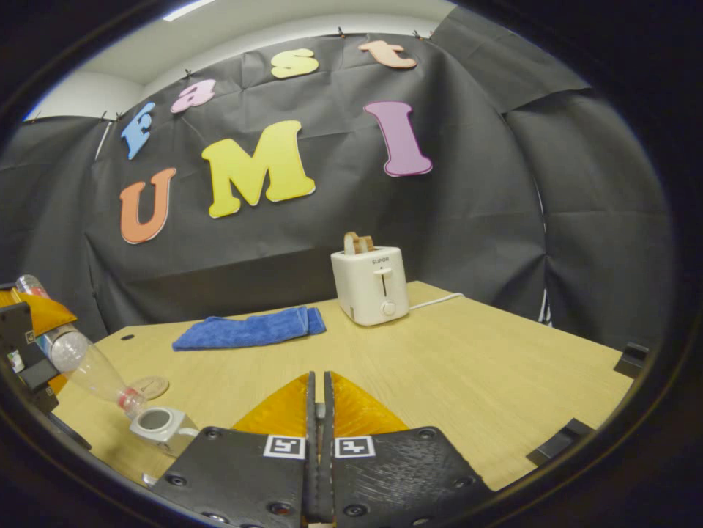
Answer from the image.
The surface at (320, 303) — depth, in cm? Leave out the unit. 73.3
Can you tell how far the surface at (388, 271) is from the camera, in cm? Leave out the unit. 48.6
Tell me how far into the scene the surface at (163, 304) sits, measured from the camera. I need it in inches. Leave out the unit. 27.7
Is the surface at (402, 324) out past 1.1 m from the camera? no
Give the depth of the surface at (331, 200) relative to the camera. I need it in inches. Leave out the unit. 27.8
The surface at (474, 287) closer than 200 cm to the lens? yes
